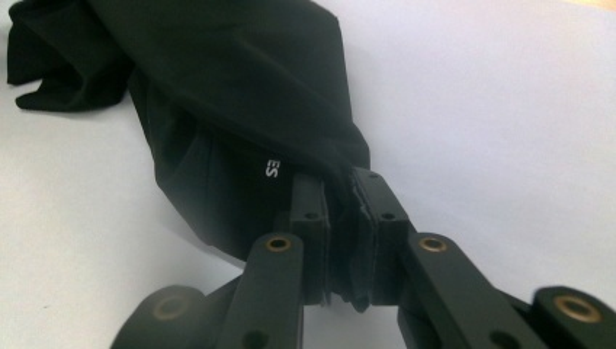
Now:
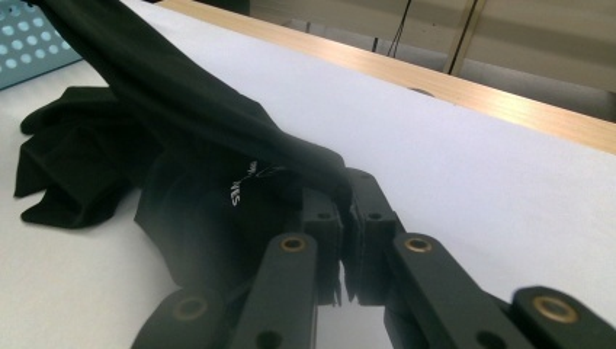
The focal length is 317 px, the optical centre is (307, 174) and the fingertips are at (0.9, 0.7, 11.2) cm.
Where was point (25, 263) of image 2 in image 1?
[24, 147]
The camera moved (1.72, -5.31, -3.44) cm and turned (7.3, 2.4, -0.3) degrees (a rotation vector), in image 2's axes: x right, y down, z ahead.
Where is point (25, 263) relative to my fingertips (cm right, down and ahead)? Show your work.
Match in image 1: (24, 147)
Lens distortion: small
Corrected for the turn = (24, 147) rotated by (-7.3, -2.4, 0.3) degrees = (0, 186)
Shift in y = 186 - 263 = -77 px
Pixels from centre = 186 - 174 = 12 px
Depth = (focal length * move down - pixels from centre * move ahead) / shift = (317 * (-5.31) - 12 * (-3.44)) / (-77) = (-1683.27 - (-41.28)) / (-77) = -1641.99 / (-77) = 21.3 cm
Right of the camera ~ -19.1 cm
Down from the camera ~ 6.1 cm
From the fingertips = (right, down, depth) - fingertips = (-19.1, 6.1, 21.3) - (0.9, 0.7, 11.2) = (-20.0, 5.4, 10.1) cm
Is that point where the fingertips would close? no
